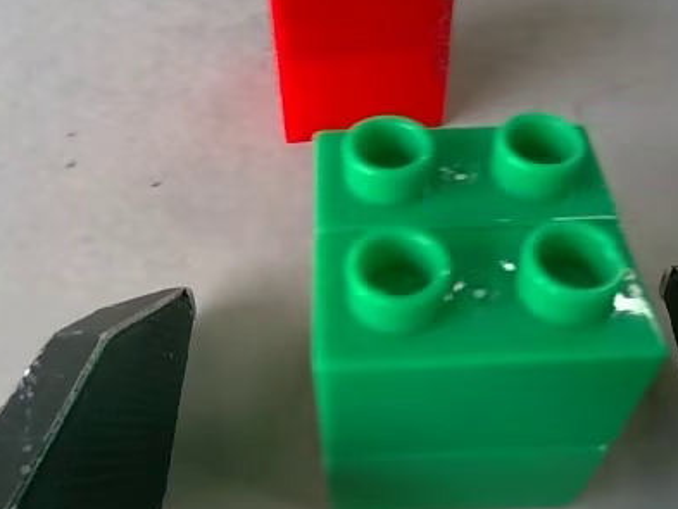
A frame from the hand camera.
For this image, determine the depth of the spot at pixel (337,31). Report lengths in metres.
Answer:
0.115
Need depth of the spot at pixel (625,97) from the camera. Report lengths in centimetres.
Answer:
13.6
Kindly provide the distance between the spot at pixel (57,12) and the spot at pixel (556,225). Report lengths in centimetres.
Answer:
13.9
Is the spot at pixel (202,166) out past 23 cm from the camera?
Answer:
nope
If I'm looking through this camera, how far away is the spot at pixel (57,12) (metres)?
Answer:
0.163
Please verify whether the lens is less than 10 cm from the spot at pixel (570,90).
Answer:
nope
